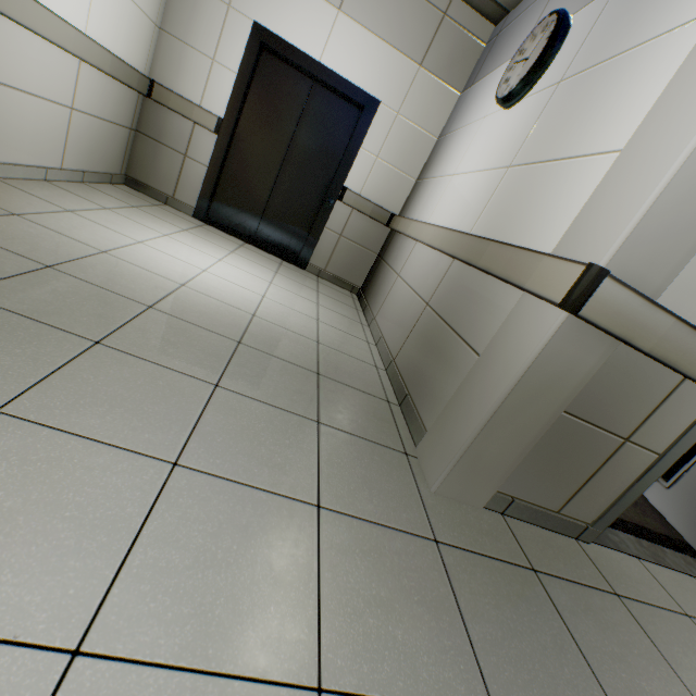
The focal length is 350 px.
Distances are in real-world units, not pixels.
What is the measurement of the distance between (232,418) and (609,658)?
1644 mm

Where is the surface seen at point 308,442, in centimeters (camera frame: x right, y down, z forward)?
(-17, 41, 152)

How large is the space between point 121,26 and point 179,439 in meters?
3.87

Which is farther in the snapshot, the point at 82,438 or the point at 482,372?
the point at 482,372

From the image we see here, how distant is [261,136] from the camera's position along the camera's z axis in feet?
13.4

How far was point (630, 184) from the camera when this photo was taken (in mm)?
1265

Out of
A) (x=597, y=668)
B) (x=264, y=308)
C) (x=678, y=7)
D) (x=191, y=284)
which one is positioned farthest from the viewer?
(x=264, y=308)

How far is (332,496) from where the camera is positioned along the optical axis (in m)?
1.30

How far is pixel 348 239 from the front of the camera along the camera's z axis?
454cm

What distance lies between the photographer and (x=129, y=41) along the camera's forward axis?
321 cm

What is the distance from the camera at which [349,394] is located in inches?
82.7

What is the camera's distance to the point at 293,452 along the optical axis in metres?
1.41

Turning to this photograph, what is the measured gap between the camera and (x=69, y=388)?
1170 mm

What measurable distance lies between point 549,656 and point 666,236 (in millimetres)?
1471

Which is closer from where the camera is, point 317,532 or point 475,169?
point 317,532

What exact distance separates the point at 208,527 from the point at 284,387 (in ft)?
2.93

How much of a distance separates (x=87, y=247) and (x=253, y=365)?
1.37m

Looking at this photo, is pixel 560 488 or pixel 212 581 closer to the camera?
pixel 212 581

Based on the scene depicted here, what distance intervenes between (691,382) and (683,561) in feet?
5.16

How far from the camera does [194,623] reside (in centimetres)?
77

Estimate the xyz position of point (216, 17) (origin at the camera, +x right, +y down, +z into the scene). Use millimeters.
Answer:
(-1340, -3375, 3559)

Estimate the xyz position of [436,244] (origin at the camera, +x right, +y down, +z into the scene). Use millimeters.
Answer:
(688, -806, 2701)

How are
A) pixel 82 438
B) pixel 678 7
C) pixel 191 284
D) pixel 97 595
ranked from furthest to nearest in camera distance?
pixel 191 284 > pixel 678 7 > pixel 82 438 > pixel 97 595
